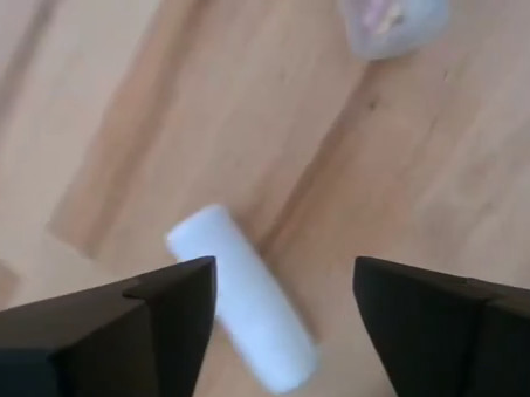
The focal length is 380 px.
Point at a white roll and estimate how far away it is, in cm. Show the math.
Location: (255, 313)
Endpoints: (191, 217), (301, 384)
Span in the image = √((301 − 191)² + (384 − 217)²) = 200 px
Real span ≈ 9.0 cm
Distance = focal length × real span / span in the image = 380 × 9.0 / 200 = 17.1 cm
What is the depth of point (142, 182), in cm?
17.5
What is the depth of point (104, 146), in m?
0.18
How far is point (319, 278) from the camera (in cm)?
16.7
